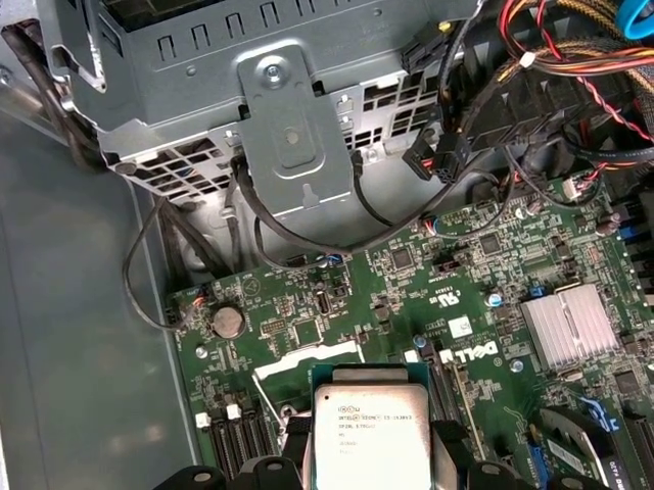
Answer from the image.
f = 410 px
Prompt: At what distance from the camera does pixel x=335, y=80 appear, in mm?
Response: 203 mm.

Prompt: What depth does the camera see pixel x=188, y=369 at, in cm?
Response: 27.0 cm.

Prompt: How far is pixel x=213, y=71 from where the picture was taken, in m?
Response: 0.206 m.

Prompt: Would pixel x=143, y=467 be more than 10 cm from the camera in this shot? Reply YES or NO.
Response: YES.

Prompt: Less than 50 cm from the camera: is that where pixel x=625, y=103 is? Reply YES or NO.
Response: YES.

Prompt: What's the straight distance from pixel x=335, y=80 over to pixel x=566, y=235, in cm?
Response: 18.1 cm.

